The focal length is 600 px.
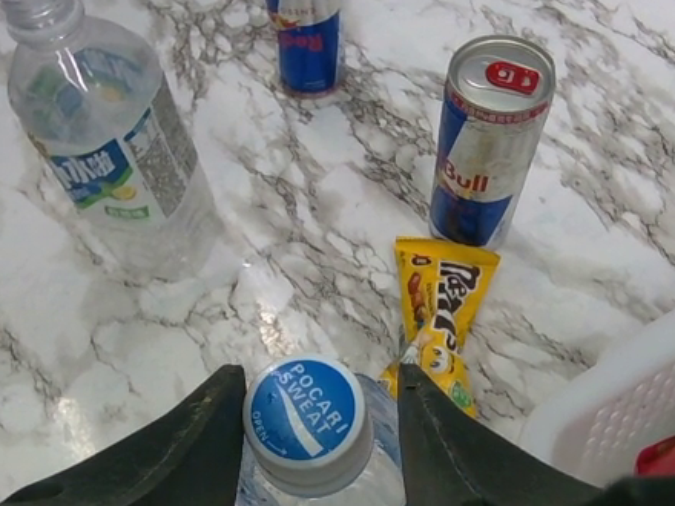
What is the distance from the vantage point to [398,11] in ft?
1.71

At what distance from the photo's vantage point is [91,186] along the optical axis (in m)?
0.31

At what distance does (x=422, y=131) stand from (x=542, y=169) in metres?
0.09

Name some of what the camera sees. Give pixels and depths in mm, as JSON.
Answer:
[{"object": "blue cap", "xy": [306, 417], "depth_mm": 131}]

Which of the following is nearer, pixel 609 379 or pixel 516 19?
pixel 609 379

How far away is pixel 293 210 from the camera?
423 mm

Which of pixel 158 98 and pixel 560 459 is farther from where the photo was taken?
pixel 158 98

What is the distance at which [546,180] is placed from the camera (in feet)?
1.39

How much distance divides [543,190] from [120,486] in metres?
0.39

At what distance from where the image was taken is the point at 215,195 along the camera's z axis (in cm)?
43.3

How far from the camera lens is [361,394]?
133 mm

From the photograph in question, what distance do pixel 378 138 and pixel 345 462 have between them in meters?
0.35

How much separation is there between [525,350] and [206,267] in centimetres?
21.1

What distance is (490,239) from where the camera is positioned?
1.234ft

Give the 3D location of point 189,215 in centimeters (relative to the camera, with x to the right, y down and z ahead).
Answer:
(-8.7, -2.2, 35.9)

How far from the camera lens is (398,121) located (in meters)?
0.46

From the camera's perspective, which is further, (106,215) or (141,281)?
(141,281)

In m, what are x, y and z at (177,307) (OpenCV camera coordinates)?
(-0.104, 0.035, 0.389)
